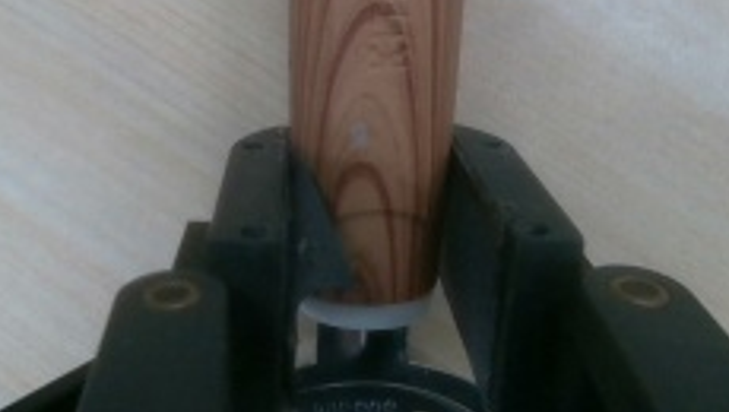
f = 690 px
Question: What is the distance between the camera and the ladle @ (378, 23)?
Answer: The camera is 8.2 centimeters from the ladle @ (378, 23).

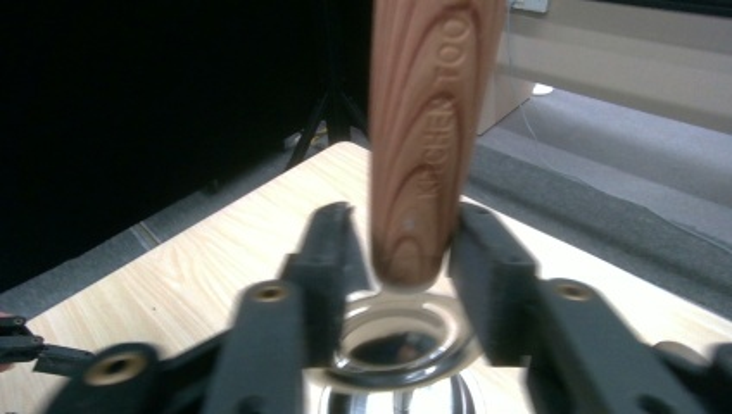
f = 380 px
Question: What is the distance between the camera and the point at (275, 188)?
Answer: The camera is 57.2 centimeters from the point at (275, 188).

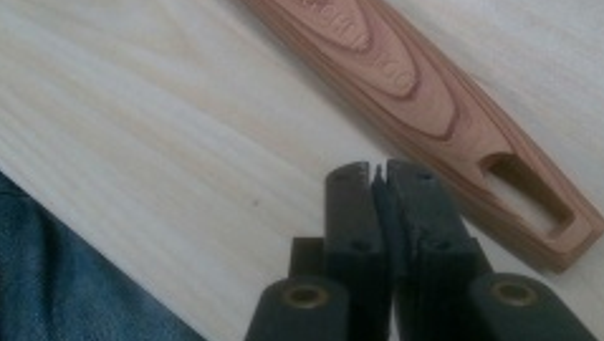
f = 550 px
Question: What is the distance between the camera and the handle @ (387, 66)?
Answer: The camera is 13.2 centimeters from the handle @ (387, 66).

